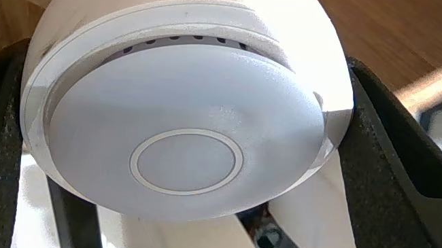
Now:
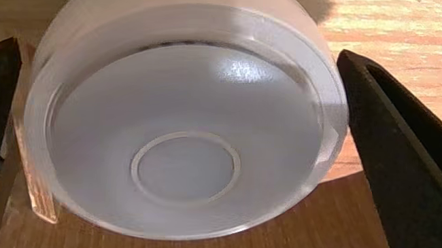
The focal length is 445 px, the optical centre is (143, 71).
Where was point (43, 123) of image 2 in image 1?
moved
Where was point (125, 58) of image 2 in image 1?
moved
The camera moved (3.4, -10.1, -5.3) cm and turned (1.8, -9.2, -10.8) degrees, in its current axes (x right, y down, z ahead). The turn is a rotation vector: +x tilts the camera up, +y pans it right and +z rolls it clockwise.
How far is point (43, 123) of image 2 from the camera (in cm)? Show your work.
Same point in image 1: it moved, so can't triangulate
Estimated depth ~ 10.7 cm
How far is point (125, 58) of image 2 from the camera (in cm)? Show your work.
Same point in image 1: it moved, so can't triangulate
Estimated depth ~ 9.6 cm
